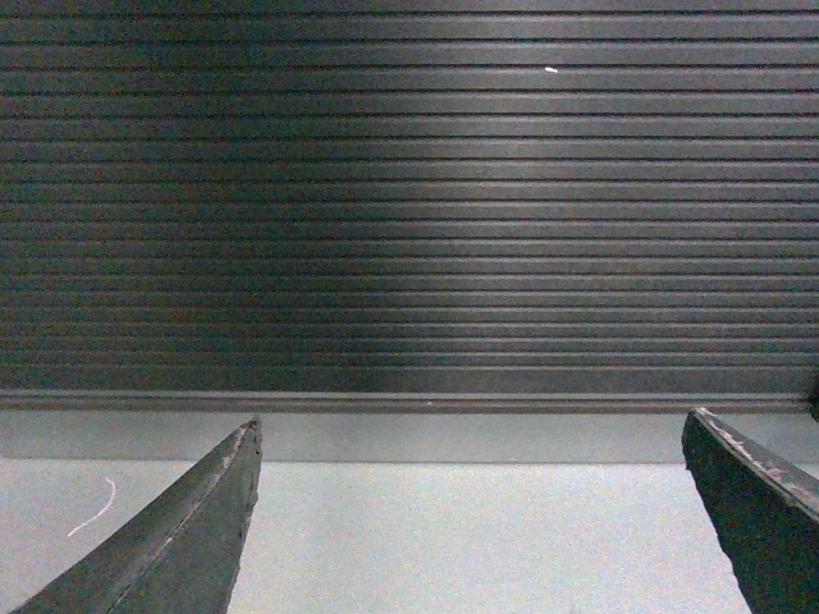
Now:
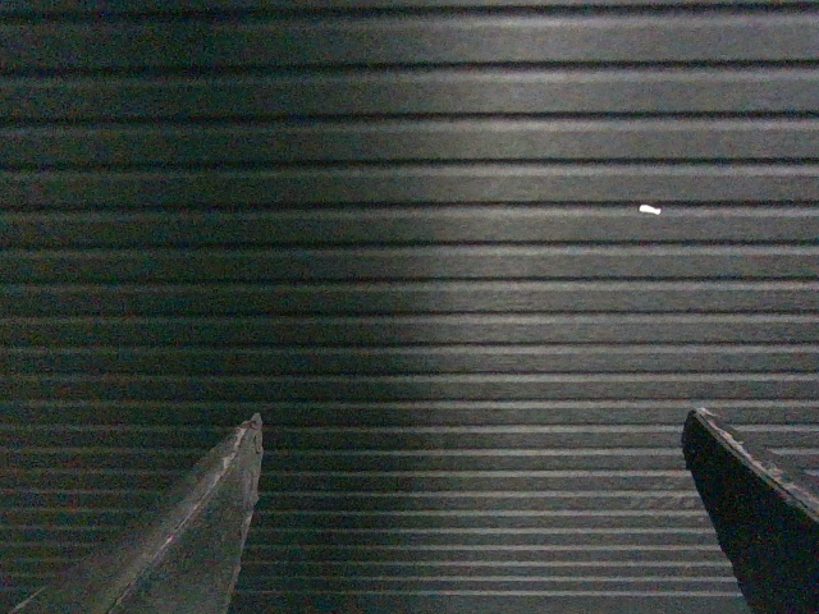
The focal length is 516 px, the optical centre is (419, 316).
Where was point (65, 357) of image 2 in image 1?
[221, 209]
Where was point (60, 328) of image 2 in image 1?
[221, 190]
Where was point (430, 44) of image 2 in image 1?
[429, 29]
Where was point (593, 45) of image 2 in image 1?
[509, 30]
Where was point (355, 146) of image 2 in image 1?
[391, 82]
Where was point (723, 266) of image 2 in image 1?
[588, 151]
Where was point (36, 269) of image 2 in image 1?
[214, 153]
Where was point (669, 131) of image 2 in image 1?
[551, 74]
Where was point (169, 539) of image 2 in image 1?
on the gripper
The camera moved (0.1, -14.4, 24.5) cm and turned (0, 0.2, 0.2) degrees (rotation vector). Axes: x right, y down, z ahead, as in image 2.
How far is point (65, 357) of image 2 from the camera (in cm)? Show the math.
Same point in image 1: (221, 209)
Lens distortion: small
Corrected for the turn = (221, 209) rotated by (0, -0.2, -0.2) degrees = (219, 210)
Parallax in x = 219 - 65 = 154 px
Pixels from centre = 219 - 419 = -200 px
Depth = (focal length * move right - pixels from centre * move ahead) / parallax = (516 * 0.1 - (-200) * 24.5) / 154 = (51.6 - (-4900)) / 154 = 4951.6 / 154 = 32.2 cm
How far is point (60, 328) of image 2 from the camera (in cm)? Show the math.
Same point in image 1: (221, 190)
Lens distortion: small
Corrected for the turn = (221, 190) rotated by (0, -0.2, -0.2) degrees = (218, 191)
Parallax in x = 218 - 60 = 158 px
Pixels from centre = 218 - 419 = -201 px
Depth = (focal length * move right - pixels from centre * move ahead) / parallax = (516 * 0.1 - (-201) * 24.5) / 158 = (51.6 - (-4924.5)) / 158 = 4976.1 / 158 = 31.5 cm
